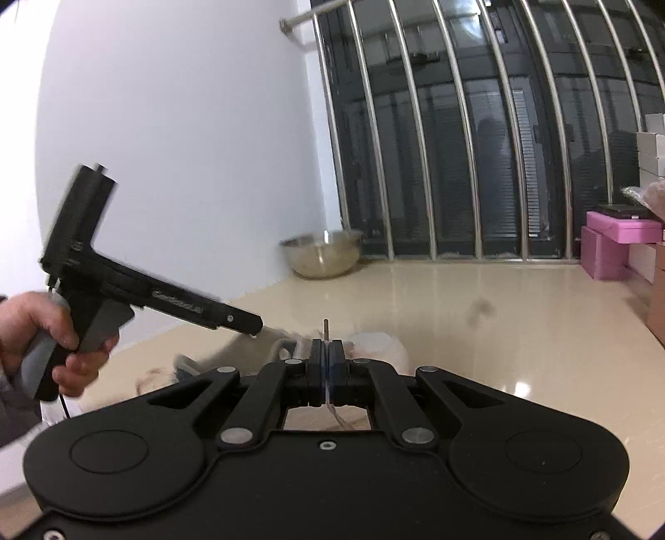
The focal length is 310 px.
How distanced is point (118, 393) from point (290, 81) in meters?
0.989

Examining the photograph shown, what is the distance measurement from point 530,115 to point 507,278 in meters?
0.459

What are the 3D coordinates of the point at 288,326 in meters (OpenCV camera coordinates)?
(-0.068, 0.086, 0.540)

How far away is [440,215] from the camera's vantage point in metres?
0.818

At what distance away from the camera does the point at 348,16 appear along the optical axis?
2.592ft

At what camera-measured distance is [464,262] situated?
0.786 m

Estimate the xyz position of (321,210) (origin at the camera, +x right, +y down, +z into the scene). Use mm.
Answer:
(-18, -228, 1053)

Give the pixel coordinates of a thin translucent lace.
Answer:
(334, 413)

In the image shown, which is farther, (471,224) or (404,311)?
(471,224)

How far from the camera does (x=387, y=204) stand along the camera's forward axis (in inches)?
34.59

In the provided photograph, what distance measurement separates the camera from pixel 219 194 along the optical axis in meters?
0.700

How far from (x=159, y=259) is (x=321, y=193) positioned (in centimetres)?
62.0

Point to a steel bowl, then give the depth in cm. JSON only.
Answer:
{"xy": [320, 253], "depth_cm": 78.4}

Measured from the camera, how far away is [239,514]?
0.039 m

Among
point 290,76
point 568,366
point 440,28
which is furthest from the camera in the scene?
point 290,76

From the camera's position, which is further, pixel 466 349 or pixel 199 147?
pixel 199 147

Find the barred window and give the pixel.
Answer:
(457, 145)

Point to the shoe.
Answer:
(382, 347)

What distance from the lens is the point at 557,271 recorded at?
0.591 metres

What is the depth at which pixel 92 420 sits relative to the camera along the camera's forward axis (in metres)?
0.049

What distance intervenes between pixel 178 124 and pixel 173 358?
0.499 m
